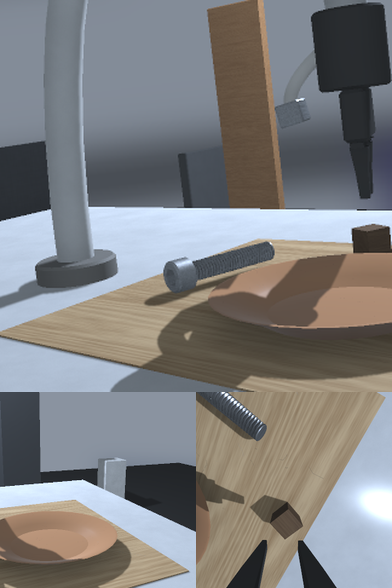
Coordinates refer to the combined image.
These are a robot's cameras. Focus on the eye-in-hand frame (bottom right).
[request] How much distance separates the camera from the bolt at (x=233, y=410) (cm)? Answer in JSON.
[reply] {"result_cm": 9.5}
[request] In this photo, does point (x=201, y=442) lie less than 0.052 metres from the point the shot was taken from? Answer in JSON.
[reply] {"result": false}
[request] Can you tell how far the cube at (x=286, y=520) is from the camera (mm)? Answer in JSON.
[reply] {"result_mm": 119}
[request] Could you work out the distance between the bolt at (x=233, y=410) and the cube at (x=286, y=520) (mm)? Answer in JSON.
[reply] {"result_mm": 126}
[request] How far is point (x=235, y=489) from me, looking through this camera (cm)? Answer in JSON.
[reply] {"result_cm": 13.3}
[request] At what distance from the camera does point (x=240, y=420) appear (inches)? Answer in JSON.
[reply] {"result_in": 3.8}
